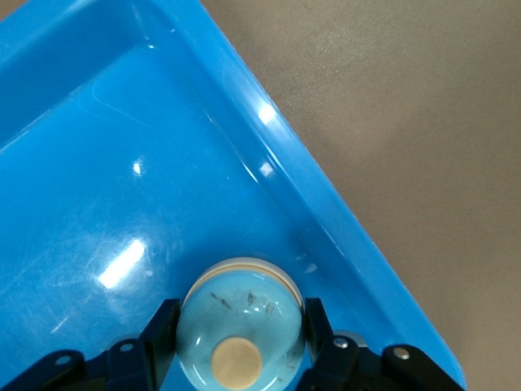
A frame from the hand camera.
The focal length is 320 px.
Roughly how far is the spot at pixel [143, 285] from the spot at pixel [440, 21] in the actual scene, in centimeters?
20.7 centimeters

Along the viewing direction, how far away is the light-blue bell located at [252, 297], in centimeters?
12.4 centimeters

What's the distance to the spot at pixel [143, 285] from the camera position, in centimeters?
16.4 centimeters

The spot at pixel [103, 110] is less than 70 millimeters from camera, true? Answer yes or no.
no

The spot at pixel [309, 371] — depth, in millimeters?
91 millimeters

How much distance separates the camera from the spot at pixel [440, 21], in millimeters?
162 millimeters

